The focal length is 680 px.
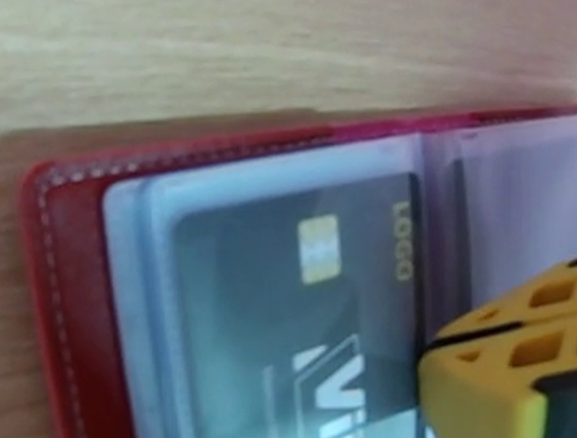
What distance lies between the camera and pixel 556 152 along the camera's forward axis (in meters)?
0.157

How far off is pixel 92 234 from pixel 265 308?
0.105ft

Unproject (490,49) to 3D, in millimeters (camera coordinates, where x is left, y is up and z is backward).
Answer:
(-49, 41, -156)

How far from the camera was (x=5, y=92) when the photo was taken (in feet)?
0.307

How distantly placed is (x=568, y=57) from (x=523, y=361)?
0.334 ft

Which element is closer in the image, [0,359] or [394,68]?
[0,359]

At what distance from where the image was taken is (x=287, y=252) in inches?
4.49

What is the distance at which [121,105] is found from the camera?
10.5 centimetres

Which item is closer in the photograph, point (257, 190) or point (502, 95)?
point (257, 190)

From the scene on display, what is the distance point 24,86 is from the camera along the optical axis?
0.312ft

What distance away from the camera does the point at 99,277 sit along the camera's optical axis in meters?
0.097

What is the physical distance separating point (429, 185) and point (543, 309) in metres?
0.033

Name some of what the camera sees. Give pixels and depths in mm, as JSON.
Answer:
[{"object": "wallet", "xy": [63, 359], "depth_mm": 96}]

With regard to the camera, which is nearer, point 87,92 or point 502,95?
point 87,92

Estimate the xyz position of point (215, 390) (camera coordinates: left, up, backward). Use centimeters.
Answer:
(1.2, -2.8, -10.8)

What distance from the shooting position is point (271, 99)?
121mm

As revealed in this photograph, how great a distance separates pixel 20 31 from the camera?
0.094 meters

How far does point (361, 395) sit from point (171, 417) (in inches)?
1.58
